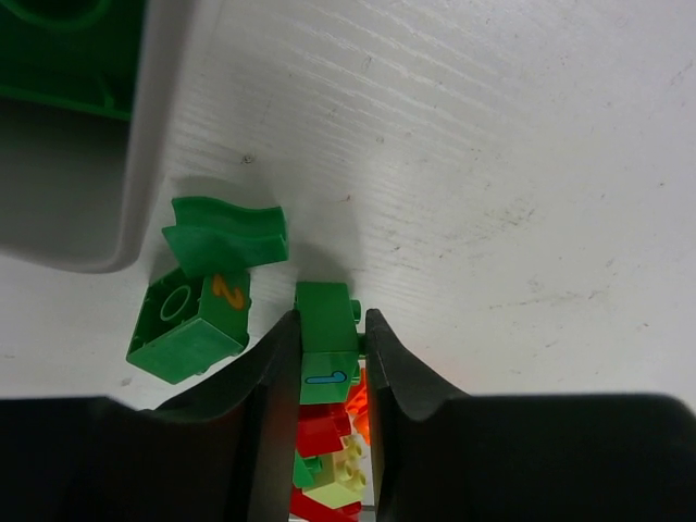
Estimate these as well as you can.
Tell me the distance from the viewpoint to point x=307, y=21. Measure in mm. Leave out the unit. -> 100
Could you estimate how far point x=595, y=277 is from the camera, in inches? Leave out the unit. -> 6.9
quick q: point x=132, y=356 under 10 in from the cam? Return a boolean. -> true
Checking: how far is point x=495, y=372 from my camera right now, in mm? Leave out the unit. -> 217
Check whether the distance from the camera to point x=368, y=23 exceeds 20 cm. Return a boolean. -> false
